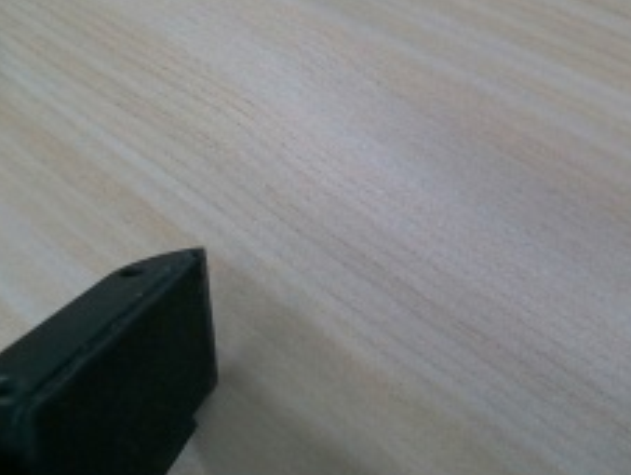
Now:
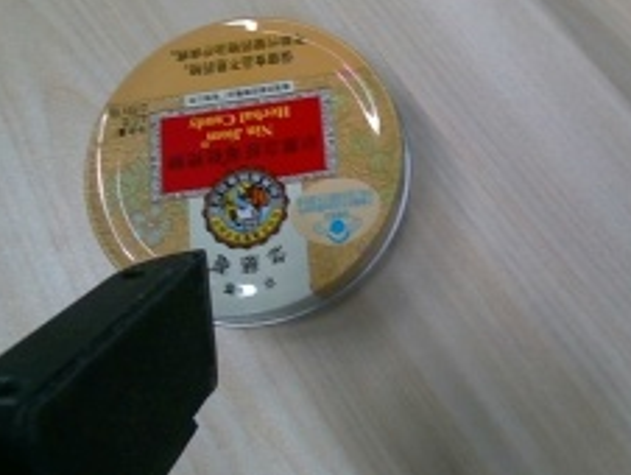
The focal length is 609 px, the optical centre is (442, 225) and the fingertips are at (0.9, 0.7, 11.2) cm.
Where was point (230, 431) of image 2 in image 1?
out of view
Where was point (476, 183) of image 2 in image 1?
[10, 39]
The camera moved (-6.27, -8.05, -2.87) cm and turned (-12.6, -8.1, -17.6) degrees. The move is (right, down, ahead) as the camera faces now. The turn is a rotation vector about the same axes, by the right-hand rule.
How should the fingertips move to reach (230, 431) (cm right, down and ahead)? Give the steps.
Same point in image 1: out of view, so can't triangulate
Estimated depth ≈ 14.0 cm
Right of the camera = (x − centre x) × depth ÷ focal length = (230 − 442) × 14.0 ÷ 609 = -4.9 cm
Down from the camera = (y − centre y) × depth ÷ focal length = (431 − 225) × 14.0 ÷ 609 = 4.7 cm
From the fingertips = (right, down, depth) − fingertips = (-4.9, 4.7, 14.0) − (0.9, 0.7, 11.2) = (-5.8, 4.0, 2.8) cm
Is that point where the fingertips would close? no
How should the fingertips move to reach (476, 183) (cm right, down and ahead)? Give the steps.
Same point in image 1: (10, 39)
Lens distortion: small
With the camera's turn undone = (10, 39) rotated by (12.6, 8.1, 17.6) degrees = (183, -215)
Disparity in y = -215 − 183 = -398 px
Pixels from centre = -215 − 225 = -440 px
Depth = (focal length × move down − pixels from centre × move ahead) ÷ disparity = (609 × (-8.05) − (-440) × (-2.87)) ÷ (-398) = (-4902.45 − 1262.8) ÷ (-398) = -6165.25 ÷ (-398) = 15.5 cm
Right of the camera = (x − centre x) × depth ÷ focal length = (476 − 442) × 15.5 ÷ 609 = 0.9 cm
Down from the camera = (y − centre y) × depth ÷ focal length = (183 − 225) × 15.5 ÷ 609 = -1.1 cm
From the fingertips = (right, down, depth) − fingertips = (0.9, -1.1, 15.5) − (0.9, 0.7, 11.2) = (0.0, -1.8, 4.3) cm
Is that point where the fingertips would close? no
